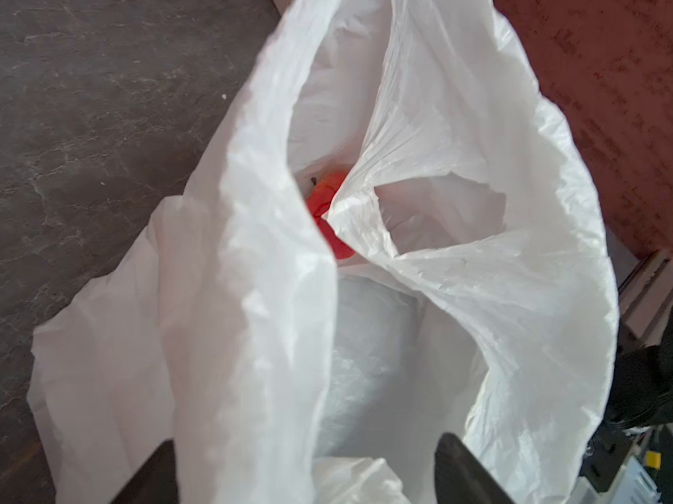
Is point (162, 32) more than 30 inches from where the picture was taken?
No.
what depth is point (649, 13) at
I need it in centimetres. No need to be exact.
54 centimetres.
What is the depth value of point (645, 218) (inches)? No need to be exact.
25 inches.
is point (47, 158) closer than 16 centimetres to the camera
No.
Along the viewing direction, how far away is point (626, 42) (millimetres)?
572 millimetres.
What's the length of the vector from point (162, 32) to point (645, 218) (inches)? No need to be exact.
29 inches.
